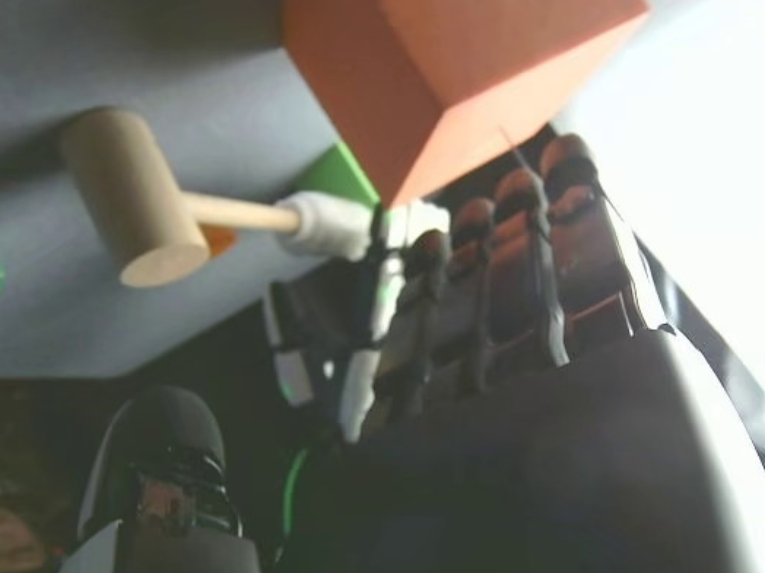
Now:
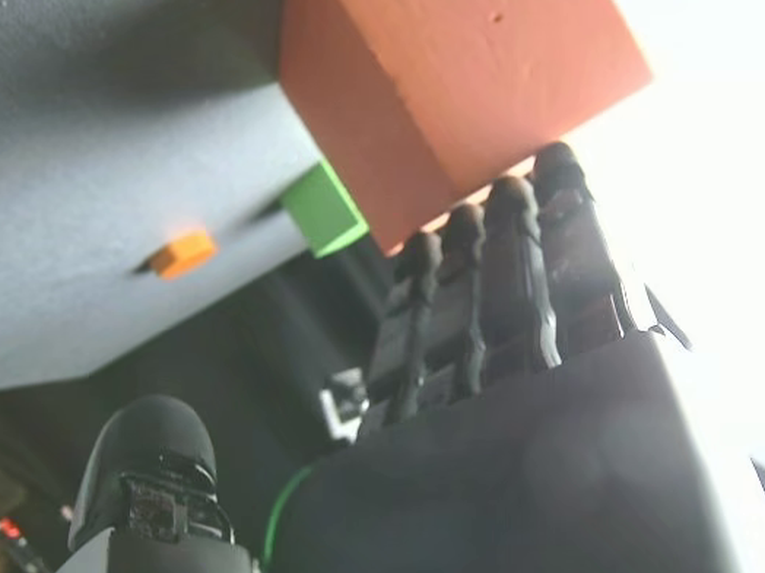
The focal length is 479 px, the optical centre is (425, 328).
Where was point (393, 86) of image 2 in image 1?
[377, 6]
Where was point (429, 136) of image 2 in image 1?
[413, 51]
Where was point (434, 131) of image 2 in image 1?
[418, 47]
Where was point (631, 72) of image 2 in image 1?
[624, 0]
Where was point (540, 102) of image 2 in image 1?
[528, 24]
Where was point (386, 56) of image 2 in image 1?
out of view
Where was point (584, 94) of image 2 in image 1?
[574, 18]
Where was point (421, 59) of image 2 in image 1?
out of view
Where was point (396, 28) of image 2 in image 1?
out of view
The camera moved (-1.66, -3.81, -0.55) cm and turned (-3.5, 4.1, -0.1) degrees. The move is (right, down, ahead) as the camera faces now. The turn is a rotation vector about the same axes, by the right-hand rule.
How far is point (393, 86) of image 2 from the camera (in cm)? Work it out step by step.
Match in image 1: (377, 6)
Lens distortion: small
With the camera's turn undone = (377, 6) rotated by (3.5, -4.1, 0.1) degrees = (340, -42)
Shift in y = -42 − 86 = -128 px
Pixels from centre = -42 − 328 = -370 px
Depth = (focal length × move down − pixels from centre × move ahead) / shift = (479 × (-3.81) − (-370) × (-0.55)) / (-128) = (-1824.99 − 203.5) / (-128) = -2028.49 / (-128) = 15.8 cm
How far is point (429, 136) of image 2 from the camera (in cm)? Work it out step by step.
Match in image 1: (413, 51)
Lens distortion: small
With the camera's turn undone = (413, 51) rotated by (3.5, -4.1, 0.1) degrees = (378, 9)
Shift in y = 9 − 136 = -127 px
Pixels from centre = 9 − 328 = -319 px
Depth = (focal length × move down − pixels from centre × move ahead) / shift = (479 × (-3.81) − (-319) × (-0.55)) / (-127) = (-1824.99 − 175.45) / (-127) = -2000.44 / (-127) = 15.8 cm
